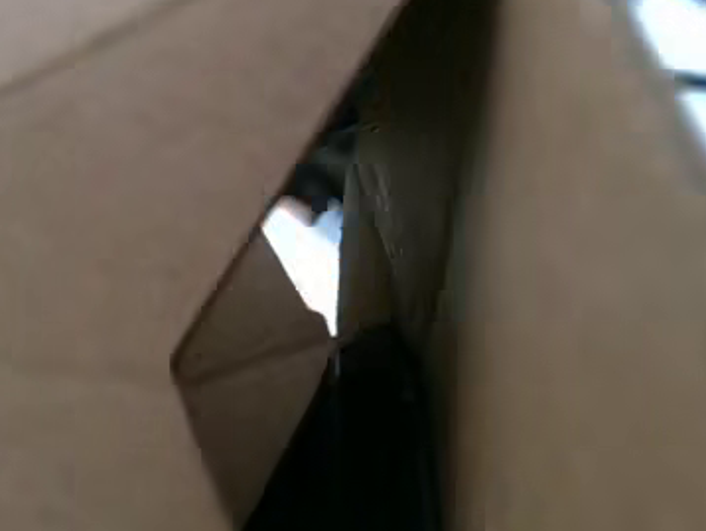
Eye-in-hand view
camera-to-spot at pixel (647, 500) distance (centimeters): 3.7
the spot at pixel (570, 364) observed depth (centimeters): 4.3
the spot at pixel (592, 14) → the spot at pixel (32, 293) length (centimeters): 3.6
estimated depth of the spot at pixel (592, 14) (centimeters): 4.2
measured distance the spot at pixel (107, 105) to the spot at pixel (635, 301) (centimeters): 3.3
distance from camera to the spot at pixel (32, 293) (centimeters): 4.7
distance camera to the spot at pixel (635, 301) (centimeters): 3.8
